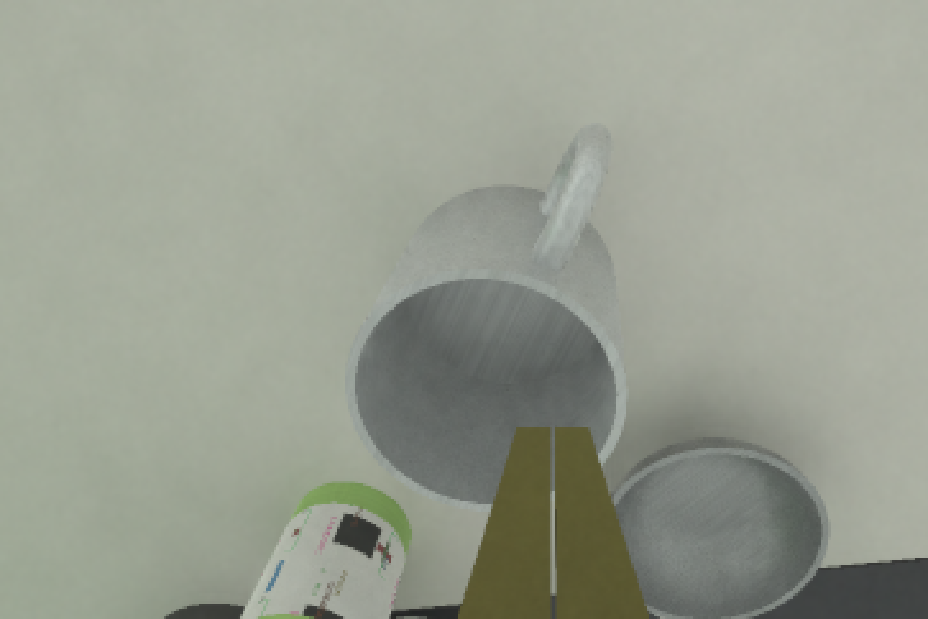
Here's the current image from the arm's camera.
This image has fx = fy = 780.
Q1. How far away from the fingertips is the mug seen at (494, 336) (centimetres)? Roughly is fine.
A1. Measured at the fingertips, my distance to the mug seen at (494, 336) is 14 cm.

Q2. how much to nudge the hand left or right for the bowl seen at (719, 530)
In centimetres, please. Roughly is fine.
A2. Relative to the jaws, the side-to-side position of the bowl is 7 cm to the right.

Q3. Is pixel (694, 180) left or right of the robot hand?
A3. In this image, pixel (694, 180) sits on the gripper's right.

Q4. How far up or down in the gripper frame must the TCP shift to be aligned with the bowl (centimetres)? Roughly is fine.
A4. According to the wrist camera, the bowl sits relative to the claw's center line at 13 cm down.

